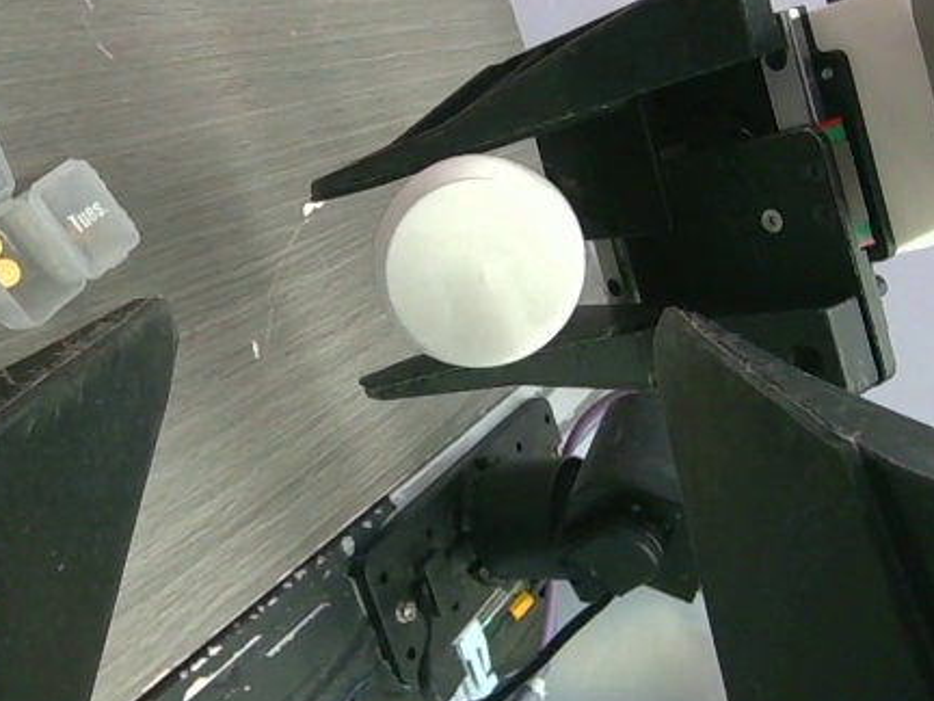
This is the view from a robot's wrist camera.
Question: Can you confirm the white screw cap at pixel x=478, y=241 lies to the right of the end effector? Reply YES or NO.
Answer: YES

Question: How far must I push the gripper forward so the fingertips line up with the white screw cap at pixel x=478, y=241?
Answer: 2.6 centimeters

